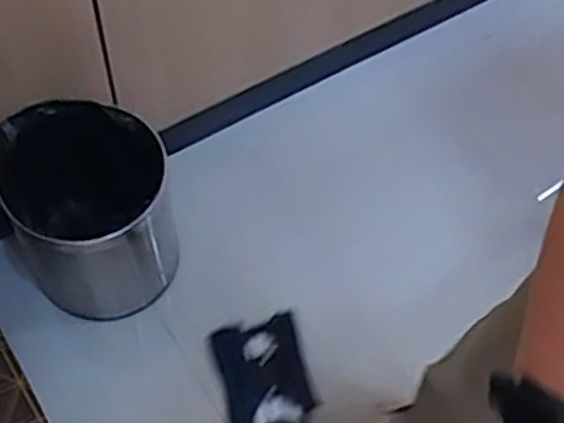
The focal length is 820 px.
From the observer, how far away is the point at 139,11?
112.1 centimetres

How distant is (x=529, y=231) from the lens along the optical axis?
154.2 cm

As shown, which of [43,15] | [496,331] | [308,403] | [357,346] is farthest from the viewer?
[357,346]

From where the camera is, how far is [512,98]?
5.077ft

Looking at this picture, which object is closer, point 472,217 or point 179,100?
point 179,100

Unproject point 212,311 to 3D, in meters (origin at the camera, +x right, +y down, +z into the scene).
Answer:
(-0.110, 0.157, 1.290)

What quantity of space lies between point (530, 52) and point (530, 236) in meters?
0.344

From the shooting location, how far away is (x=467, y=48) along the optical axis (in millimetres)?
1537

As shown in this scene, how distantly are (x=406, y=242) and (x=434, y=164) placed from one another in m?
0.156

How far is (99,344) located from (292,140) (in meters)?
0.475

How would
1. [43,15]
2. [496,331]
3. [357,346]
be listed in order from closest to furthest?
[496,331], [43,15], [357,346]

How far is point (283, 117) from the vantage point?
143.2 centimetres

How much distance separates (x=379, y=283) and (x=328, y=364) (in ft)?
0.564

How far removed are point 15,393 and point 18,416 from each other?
0.030 metres

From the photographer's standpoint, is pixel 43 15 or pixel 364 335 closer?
pixel 43 15

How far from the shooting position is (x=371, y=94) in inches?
58.90

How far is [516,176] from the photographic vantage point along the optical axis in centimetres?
154.9

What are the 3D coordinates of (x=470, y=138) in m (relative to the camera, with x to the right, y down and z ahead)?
(0.348, -0.136, 1.529)

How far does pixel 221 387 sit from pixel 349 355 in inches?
10.57

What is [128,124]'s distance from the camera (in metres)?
1.138

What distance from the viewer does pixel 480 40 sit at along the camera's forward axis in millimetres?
1544

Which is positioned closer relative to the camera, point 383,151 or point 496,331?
point 496,331

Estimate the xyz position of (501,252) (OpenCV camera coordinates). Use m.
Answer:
(0.406, 0.075, 1.531)
